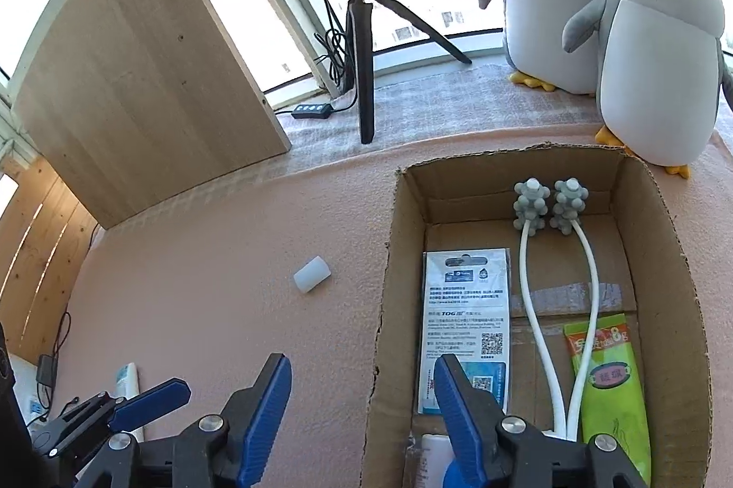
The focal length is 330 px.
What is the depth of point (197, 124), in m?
0.365
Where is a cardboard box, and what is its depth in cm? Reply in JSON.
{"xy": [452, 204], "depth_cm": 22.9}
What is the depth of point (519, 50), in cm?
26.4
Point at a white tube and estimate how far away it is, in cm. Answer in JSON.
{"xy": [437, 452], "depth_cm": 15.3}
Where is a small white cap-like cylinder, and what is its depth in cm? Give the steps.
Position in the image: (316, 271)
Endpoints: (297, 285), (326, 263)
Apparent span = sqrt((326 - 297)^2 + (285 - 263)^2) = 36 px
True span ≈ 3.1 cm
Distance = focal length * true span / apparent span = 330 * 3.1 / 36 = 28.4 cm
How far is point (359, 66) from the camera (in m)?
0.288
